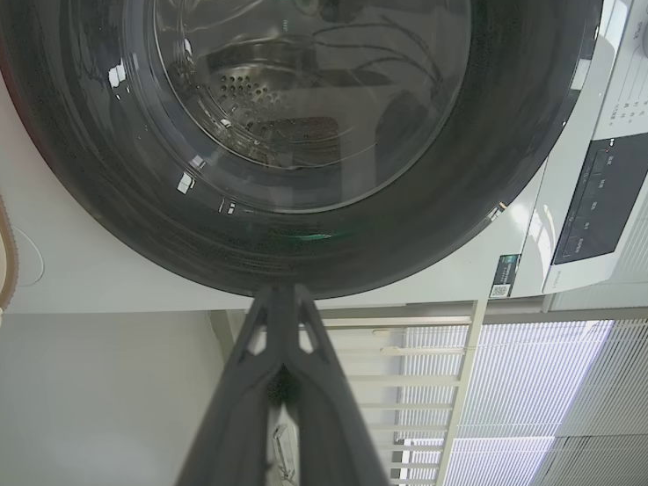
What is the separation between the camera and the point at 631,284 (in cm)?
159.3

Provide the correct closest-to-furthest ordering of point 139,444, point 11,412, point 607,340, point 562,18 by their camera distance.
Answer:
point 562,18 < point 11,412 < point 139,444 < point 607,340

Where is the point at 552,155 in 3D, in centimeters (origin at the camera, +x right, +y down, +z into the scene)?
(22.1, -8.5, 43.2)

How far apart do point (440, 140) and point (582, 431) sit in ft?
6.73

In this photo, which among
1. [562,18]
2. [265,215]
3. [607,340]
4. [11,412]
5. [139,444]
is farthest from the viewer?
[607,340]

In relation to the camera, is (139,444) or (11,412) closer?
(11,412)

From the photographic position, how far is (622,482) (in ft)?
6.89

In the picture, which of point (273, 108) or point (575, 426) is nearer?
point (273, 108)

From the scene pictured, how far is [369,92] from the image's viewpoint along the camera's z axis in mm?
399

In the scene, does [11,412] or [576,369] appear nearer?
[11,412]

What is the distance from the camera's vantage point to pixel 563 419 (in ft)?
6.28

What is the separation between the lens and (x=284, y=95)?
1.342 feet

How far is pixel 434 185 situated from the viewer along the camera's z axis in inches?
16.28

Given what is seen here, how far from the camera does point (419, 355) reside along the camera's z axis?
1.61 metres

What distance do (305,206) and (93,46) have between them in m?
0.24

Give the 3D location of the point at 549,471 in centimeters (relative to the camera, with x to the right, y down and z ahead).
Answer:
(103.2, 104.9, 208.3)

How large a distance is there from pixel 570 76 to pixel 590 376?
1809 mm

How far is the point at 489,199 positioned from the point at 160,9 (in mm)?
345

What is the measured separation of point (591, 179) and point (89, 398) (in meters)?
0.90

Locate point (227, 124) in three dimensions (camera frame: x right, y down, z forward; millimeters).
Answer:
(-98, -120, 422)

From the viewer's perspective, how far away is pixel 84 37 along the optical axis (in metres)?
0.33

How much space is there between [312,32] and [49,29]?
220mm

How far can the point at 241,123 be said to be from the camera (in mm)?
422
